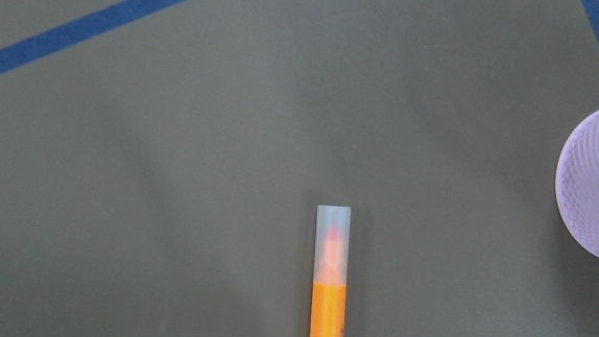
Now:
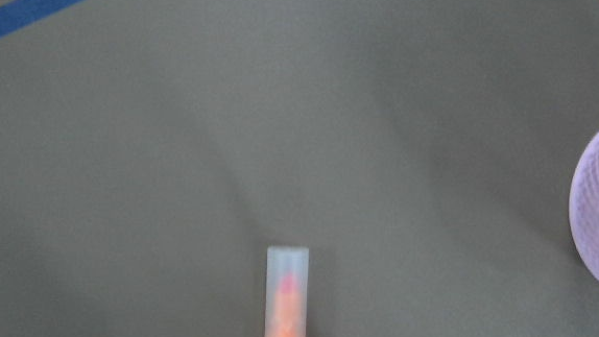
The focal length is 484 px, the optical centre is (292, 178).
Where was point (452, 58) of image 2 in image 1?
[465, 61]
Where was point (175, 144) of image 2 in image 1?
[246, 121]
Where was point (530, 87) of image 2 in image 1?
[526, 86]
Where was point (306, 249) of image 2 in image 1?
[348, 208]
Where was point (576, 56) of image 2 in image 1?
[562, 63]
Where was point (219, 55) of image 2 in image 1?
[282, 52]
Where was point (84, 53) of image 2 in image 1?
[175, 46]
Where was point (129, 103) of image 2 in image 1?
[210, 87]
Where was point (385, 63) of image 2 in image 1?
[413, 62]
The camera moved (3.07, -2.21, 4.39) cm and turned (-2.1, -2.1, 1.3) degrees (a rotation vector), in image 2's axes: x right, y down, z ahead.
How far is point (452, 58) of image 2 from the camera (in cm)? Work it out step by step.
Match in image 1: (465, 61)
Lens distortion: small
With the camera's turn undone = (465, 61) rotated by (2.1, 2.1, -1.3) degrees = (484, 36)
Shift in x = 484 − 452 = 32 px
Pixels from centre = 484 − 292 = 192 px
Depth = (focal length × move right − pixels from centre × move ahead) / shift = (484 × 3.07 − 192 × 4.39) / 32 = (1485.88 − 842.88) / 32 = 643 / 32 = 20.1 cm
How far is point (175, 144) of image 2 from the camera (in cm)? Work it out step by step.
Match in image 1: (246, 121)
Lens distortion: small
With the camera's turn undone = (246, 121) rotated by (2.1, 2.1, -1.3) degrees = (262, 104)
Shift in x = 262 − 175 = 87 px
Pixels from centre = 262 − 292 = -30 px
Depth = (focal length × move right − pixels from centre × move ahead) / shift = (484 × 3.07 − (-30) × 4.39) / 87 = (1485.88 − (-131.7)) / 87 = 1617.58 / 87 = 18.6 cm
